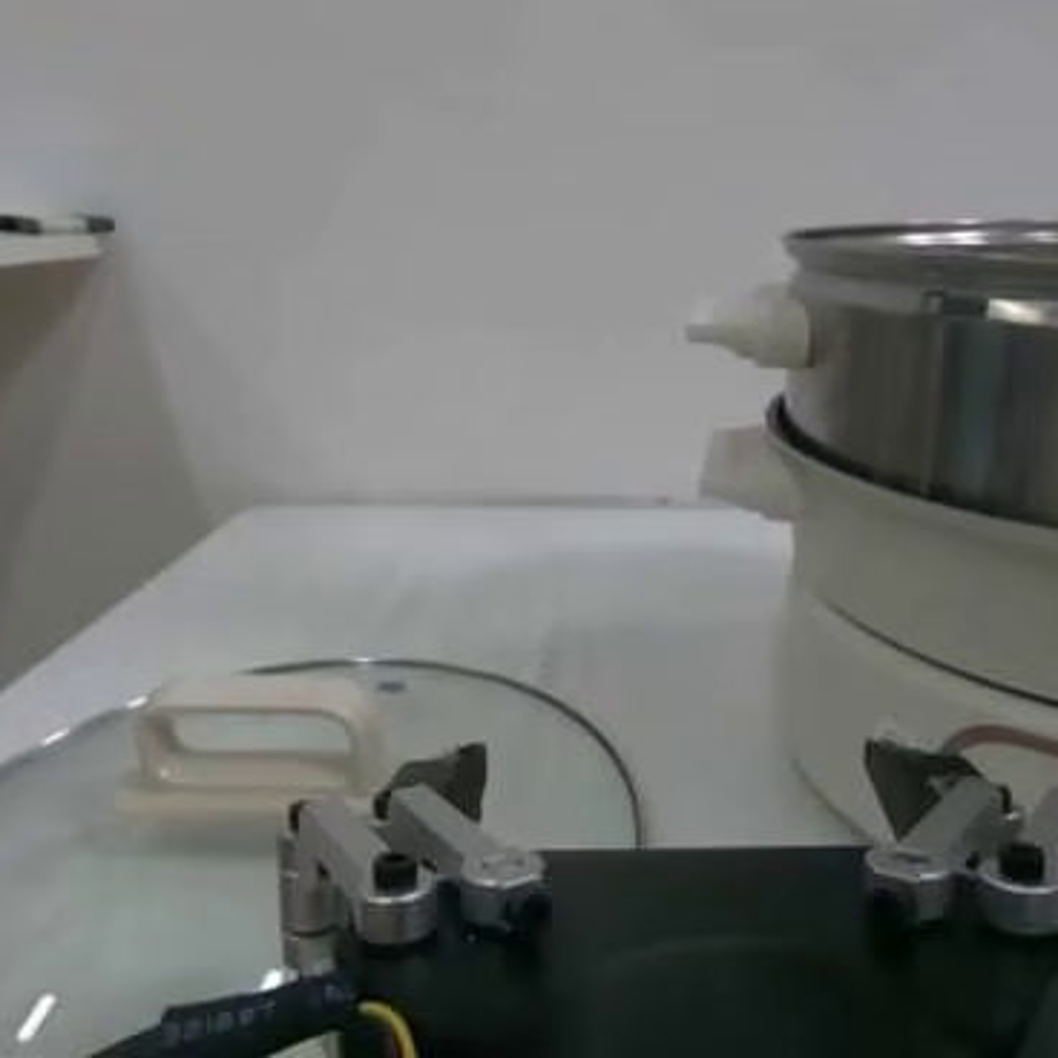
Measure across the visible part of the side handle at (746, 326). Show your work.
Physical size ≈ 4.6 cm
Opposite edges: (685, 326), (812, 326)
Apparent size = 812 - 685 = 127 px
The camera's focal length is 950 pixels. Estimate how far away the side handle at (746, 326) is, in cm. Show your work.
Distance from the camera = focal length * physical size / apparent size = 950 * 4.6 / 127 = 34.4 cm
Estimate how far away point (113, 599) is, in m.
0.811
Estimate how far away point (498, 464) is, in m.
0.748
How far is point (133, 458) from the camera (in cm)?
76.6
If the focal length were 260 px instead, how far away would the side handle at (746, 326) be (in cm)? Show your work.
Distance from the camera = focal length * physical size / apparent size = 260 * 4.6 / 127 = 9.4 cm
